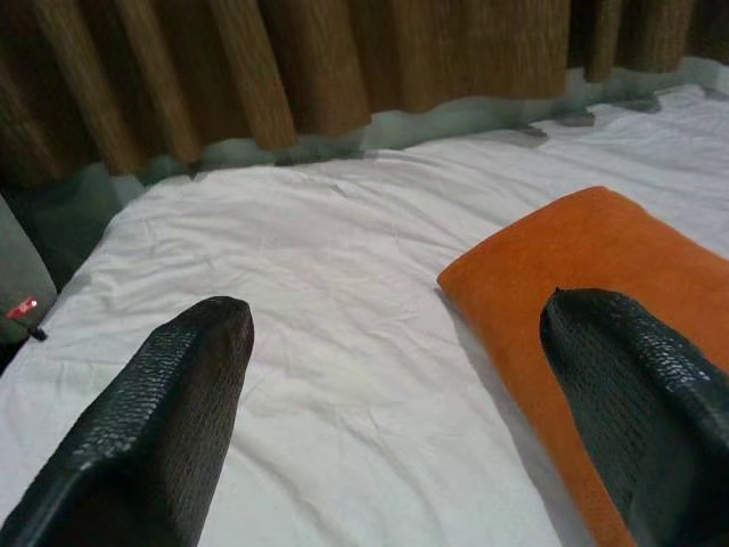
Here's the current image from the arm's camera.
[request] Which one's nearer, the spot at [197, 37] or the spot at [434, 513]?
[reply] the spot at [434, 513]
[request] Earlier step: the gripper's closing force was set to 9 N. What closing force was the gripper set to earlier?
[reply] 9 N.
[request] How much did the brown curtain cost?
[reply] I can't tell the curtain's price from a photo.
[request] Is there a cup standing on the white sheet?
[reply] No, there is no cup on the white sheet.
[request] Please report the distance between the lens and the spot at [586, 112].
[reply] 1.018 metres
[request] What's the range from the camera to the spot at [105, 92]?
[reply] 0.878 metres
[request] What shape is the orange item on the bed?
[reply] It looks roughly rectangular with rounded corners.
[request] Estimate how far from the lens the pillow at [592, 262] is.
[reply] 0.432 metres
